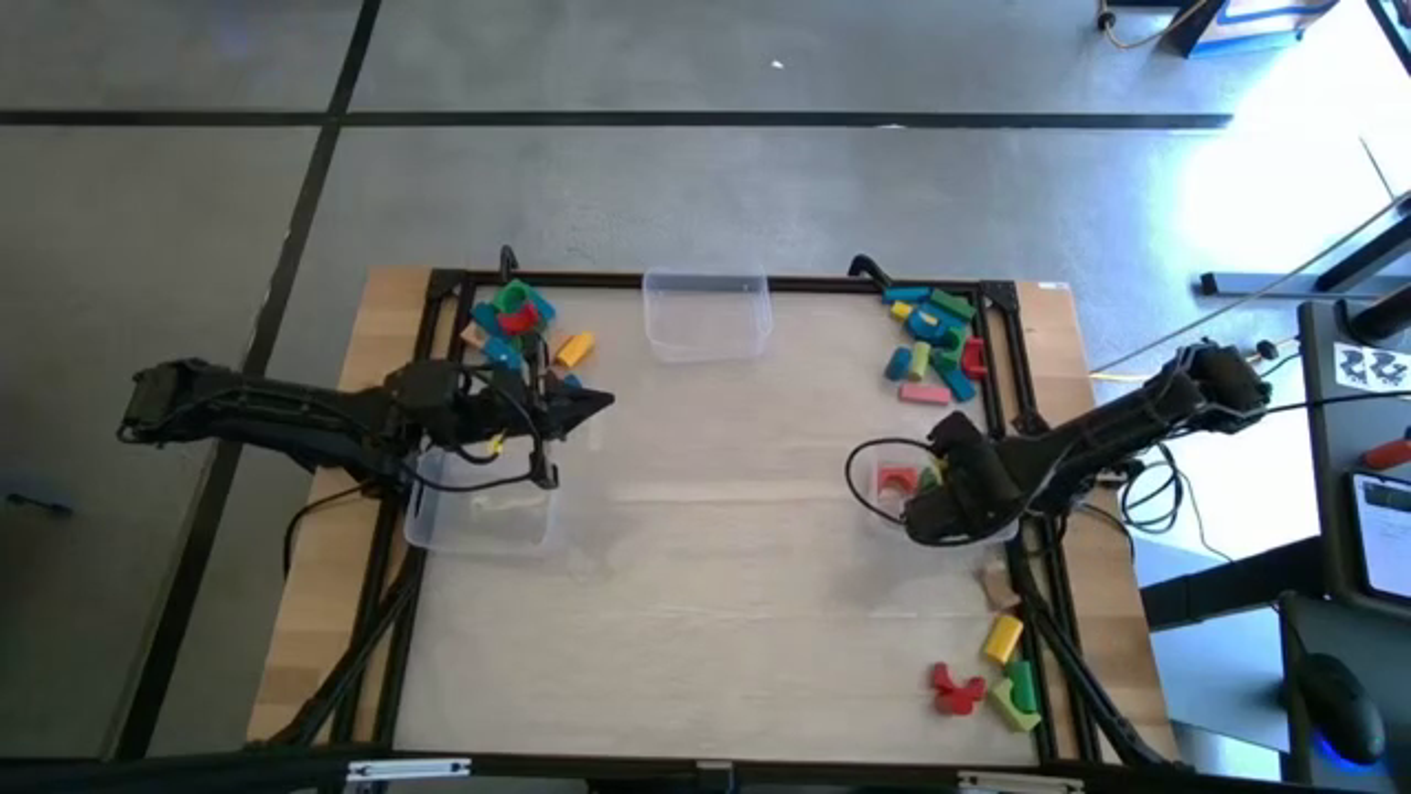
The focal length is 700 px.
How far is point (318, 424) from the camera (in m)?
0.774
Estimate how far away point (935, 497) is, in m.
0.796
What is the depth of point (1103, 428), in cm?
68.7
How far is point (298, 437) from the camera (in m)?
0.852
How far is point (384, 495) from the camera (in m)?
0.942
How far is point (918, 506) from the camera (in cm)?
80.1
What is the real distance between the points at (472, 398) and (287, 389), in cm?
19.4
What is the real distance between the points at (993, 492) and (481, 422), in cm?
54.5
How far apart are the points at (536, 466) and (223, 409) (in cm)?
33.1
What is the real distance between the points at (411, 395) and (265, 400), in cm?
17.6
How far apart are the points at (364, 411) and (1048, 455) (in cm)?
72.7
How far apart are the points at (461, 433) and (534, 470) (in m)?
0.102
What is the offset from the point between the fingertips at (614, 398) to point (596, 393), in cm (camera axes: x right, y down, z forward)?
-1.9, -0.5, -0.6
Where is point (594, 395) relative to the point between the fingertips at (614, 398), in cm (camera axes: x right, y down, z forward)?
-2.2, -0.3, -0.8
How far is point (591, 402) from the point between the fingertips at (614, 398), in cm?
2.6
